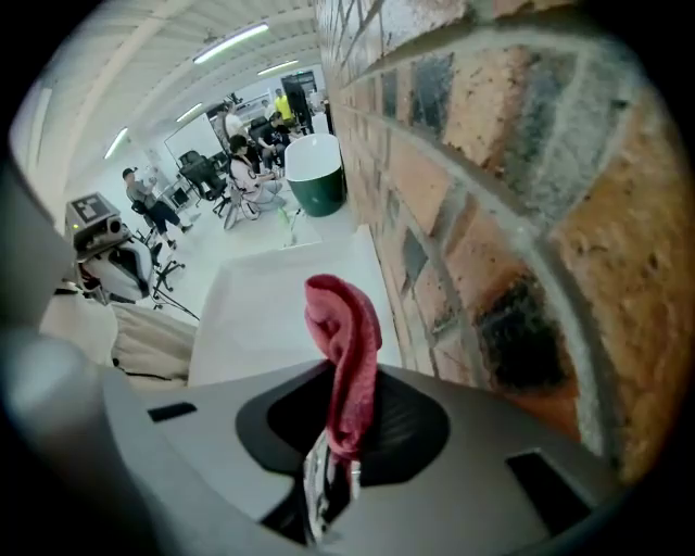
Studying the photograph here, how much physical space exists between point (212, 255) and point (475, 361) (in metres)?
2.69

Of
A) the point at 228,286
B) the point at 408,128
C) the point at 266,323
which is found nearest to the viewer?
the point at 408,128

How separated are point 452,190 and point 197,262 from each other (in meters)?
2.92

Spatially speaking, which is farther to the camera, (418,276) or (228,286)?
(228,286)

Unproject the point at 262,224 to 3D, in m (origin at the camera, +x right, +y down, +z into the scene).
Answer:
(-1.112, -0.684, 1.979)

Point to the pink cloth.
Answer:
[345, 358]

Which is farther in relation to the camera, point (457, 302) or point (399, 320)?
point (399, 320)

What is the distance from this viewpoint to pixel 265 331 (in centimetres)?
37.3

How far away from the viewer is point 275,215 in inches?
78.80

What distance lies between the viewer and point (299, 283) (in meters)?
0.42

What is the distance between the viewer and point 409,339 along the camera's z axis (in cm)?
19.5

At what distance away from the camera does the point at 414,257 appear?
0.486 feet

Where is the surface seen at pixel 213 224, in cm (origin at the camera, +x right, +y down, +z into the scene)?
(-226.6, -88.1, 227.6)

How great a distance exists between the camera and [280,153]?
237.8 centimetres

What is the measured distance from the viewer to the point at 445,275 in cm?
9.6

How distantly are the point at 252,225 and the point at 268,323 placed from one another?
211.7 cm

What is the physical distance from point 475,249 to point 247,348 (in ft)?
1.53

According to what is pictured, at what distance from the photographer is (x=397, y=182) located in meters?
0.15
